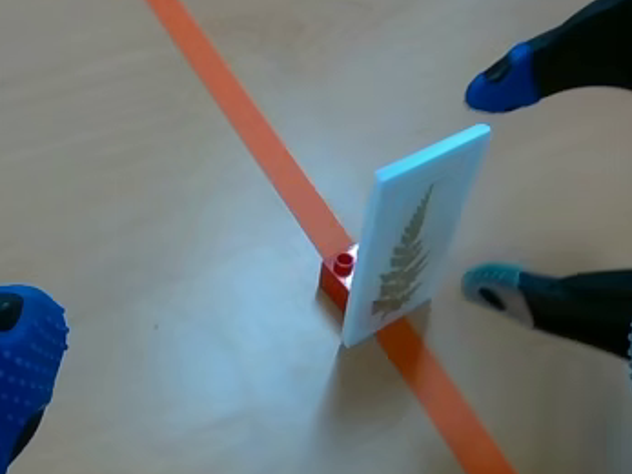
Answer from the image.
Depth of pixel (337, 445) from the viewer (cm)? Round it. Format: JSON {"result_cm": 31}
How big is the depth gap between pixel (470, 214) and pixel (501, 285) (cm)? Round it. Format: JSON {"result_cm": 11}
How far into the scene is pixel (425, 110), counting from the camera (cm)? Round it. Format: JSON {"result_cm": 44}
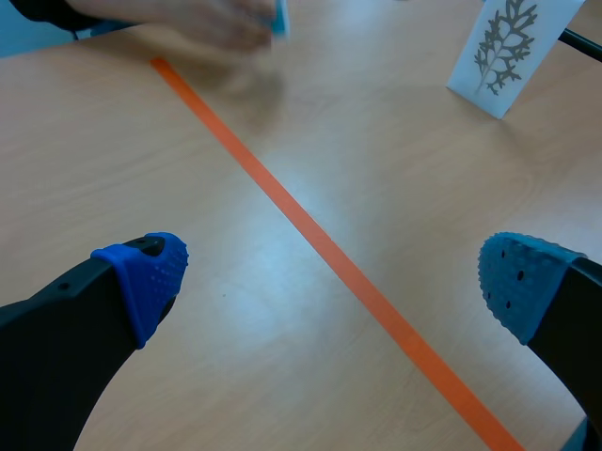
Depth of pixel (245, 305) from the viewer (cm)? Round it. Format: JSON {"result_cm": 31}
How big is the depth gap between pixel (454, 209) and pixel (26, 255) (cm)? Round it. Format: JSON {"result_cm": 7}
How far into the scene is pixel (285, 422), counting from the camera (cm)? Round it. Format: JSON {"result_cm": 26}
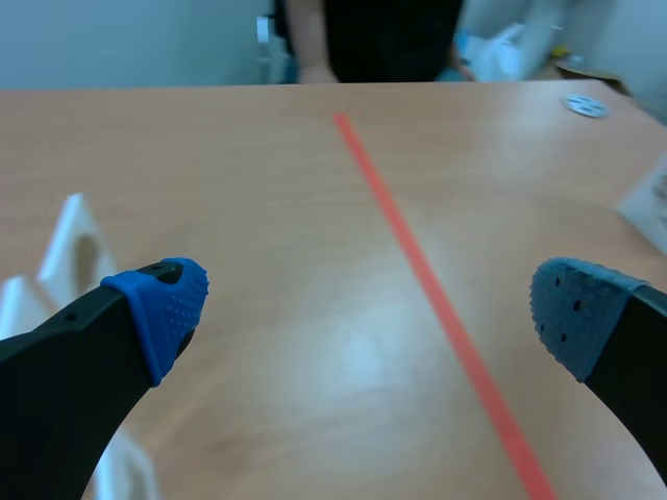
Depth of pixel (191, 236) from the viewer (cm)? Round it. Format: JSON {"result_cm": 41}
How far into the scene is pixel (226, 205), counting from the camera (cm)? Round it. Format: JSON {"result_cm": 45}
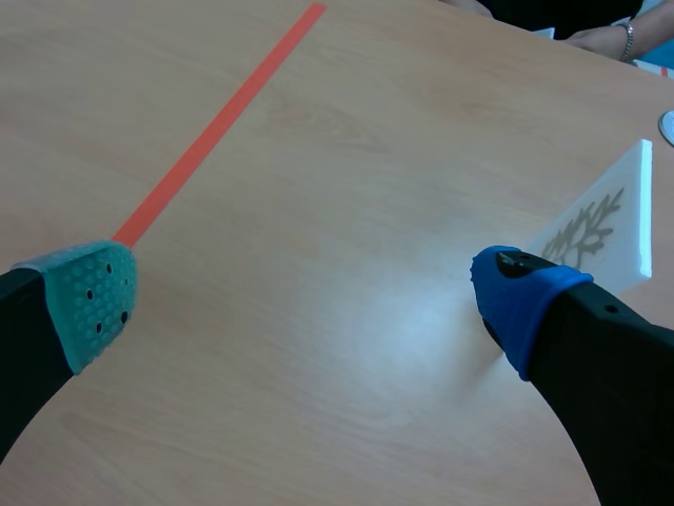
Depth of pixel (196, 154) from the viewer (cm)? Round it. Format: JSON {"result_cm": 39}
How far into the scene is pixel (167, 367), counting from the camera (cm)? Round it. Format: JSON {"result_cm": 29}
